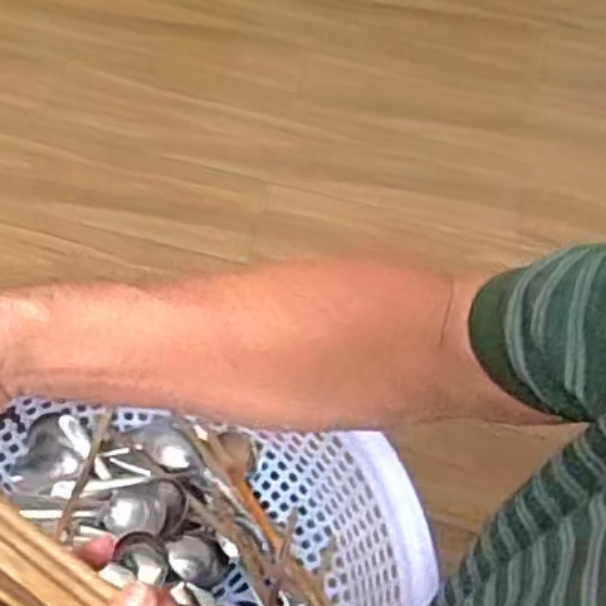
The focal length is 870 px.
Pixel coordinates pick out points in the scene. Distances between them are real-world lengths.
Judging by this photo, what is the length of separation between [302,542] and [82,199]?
1055 mm

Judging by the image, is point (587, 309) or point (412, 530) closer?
point (587, 309)

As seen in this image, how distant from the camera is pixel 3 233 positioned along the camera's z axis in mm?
1514

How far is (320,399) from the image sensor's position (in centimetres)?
43.0

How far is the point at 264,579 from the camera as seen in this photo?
69.8 centimetres

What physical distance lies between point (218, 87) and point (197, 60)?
8.3cm

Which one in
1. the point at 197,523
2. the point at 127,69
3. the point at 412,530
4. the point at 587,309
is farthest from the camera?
the point at 127,69

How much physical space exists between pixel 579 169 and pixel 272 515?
1275 millimetres

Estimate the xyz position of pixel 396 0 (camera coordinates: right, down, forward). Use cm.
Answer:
(19.3, -63.9, 192.2)

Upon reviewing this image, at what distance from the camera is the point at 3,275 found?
5.086 ft

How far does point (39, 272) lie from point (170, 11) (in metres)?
0.66

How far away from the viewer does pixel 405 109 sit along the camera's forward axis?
1777 millimetres

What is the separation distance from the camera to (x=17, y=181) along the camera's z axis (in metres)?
1.61

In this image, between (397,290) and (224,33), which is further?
(224,33)

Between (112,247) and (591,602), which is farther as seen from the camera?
(112,247)

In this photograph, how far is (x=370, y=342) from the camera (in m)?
0.42

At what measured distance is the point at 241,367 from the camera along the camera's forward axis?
0.41m

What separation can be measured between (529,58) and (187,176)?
2.539 ft

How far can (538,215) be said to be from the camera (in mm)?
1748

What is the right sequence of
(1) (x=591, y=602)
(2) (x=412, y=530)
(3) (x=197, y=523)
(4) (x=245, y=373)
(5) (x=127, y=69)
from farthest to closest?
(5) (x=127, y=69) → (3) (x=197, y=523) → (2) (x=412, y=530) → (4) (x=245, y=373) → (1) (x=591, y=602)

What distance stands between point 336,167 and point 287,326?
1.33 m

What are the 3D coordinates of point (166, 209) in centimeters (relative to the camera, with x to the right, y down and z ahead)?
(-25.9, -17.5, 163.8)

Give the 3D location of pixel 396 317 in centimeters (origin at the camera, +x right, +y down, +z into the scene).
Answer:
(4.4, 0.7, 42.0)
